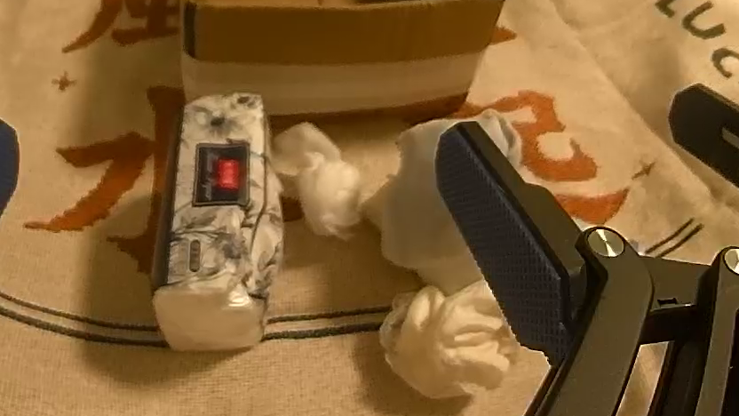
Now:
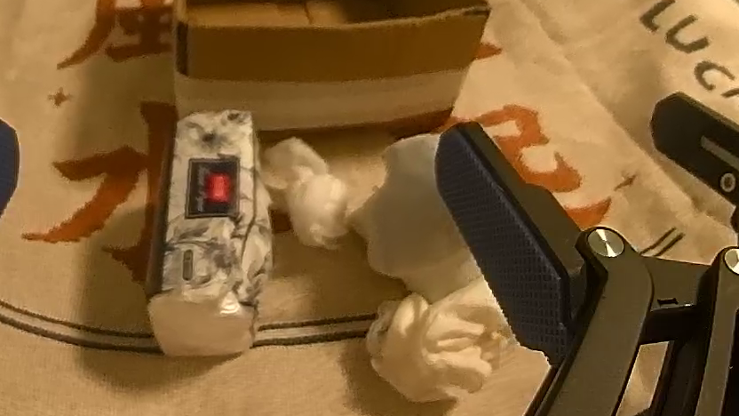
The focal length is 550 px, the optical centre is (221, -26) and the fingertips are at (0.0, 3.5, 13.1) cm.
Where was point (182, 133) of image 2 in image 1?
[190, 118]
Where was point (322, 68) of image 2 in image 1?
[334, 51]
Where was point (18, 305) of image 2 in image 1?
[20, 297]
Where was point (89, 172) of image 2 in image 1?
[94, 158]
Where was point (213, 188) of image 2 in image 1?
[222, 175]
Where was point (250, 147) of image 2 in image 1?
[261, 131]
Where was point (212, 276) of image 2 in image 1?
[220, 267]
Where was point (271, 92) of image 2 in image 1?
[282, 75]
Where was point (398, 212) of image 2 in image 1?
[412, 201]
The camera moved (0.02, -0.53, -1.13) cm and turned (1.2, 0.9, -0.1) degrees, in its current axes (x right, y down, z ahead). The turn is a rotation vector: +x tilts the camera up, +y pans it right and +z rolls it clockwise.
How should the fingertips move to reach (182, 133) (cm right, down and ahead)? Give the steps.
In image 1: (190, 118)
Lens distortion: small
Corrected for the turn = (190, 118) rotated by (-1.2, -0.9, 0.1) degrees = (181, 130)
Disparity in y = 130 - 133 = -3 px, too small to triangulate
Depth by eye ≈ 28.3 cm
Right of the camera ≈ -2.1 cm
Down from the camera ≈ 8.4 cm
From the fingertips = (right, down, depth) - fingertips = (-2.1, 8.4, 28.3) - (0.0, 3.5, 13.1) = (-2.1, 4.9, 15.2) cm
Would closing now pinch that exact spot? no
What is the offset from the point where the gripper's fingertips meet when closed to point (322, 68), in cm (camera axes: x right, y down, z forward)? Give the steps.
In image 1: (334, 51)
Lens distortion: small
Corrected for the turn = (334, 51) rotated by (-1.2, -0.9, 0.1) degrees = (325, 63)
Disparity in y = 63 - 68 = -5 px, too small to triangulate
Depth by eye ≈ 34.2 cm
Right of the camera ≈ 6.4 cm
Down from the camera ≈ 6.0 cm
From the fingertips = (right, down, depth) - fingertips = (6.4, 6.0, 34.2) - (0.0, 3.5, 13.1) = (6.4, 2.5, 21.1) cm
Would closing now pinch that exact spot? no
